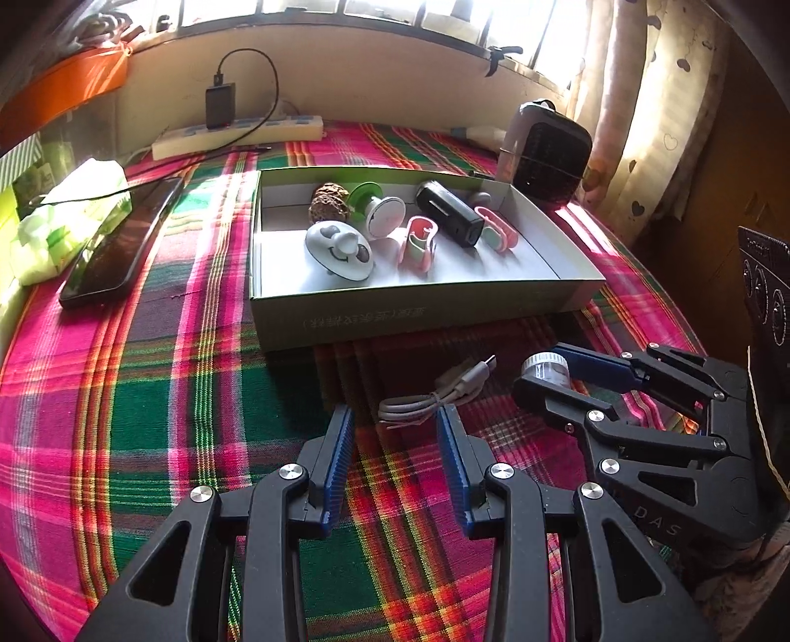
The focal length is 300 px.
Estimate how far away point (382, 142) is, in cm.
39.5
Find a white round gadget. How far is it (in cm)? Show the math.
Location: (337, 250)
Edges: (312, 224), (370, 274)
Size in the image = √((370 − 312)² + (274 − 224)²) = 77 px
Real size ≈ 4.6 cm
Distance = focal length × real size ÷ size in the image = 300 × 4.6 ÷ 77 = 17.9 cm
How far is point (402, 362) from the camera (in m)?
0.15
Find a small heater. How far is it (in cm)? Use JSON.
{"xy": [548, 149], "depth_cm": 27.6}
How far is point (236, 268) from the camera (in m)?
0.17
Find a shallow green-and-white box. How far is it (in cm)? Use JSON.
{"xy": [424, 308], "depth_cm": 14.9}
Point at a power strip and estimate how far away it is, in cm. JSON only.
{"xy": [237, 133], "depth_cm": 30.2}
